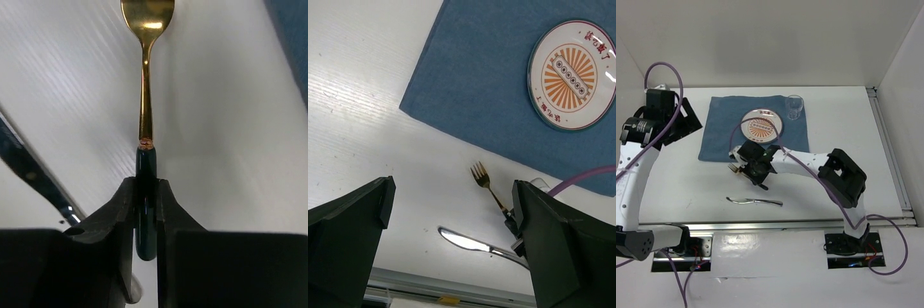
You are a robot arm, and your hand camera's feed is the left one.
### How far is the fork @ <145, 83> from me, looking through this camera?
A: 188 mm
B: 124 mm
B

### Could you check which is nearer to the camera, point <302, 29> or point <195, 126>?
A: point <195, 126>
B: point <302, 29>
B

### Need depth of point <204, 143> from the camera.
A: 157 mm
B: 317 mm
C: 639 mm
A

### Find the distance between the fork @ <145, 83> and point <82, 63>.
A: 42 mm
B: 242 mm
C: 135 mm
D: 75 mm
A

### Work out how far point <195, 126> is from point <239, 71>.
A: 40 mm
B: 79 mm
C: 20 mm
A

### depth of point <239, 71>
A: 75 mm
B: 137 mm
B

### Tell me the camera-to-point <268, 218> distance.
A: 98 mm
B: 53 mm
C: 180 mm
C

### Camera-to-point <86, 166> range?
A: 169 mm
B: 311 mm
A

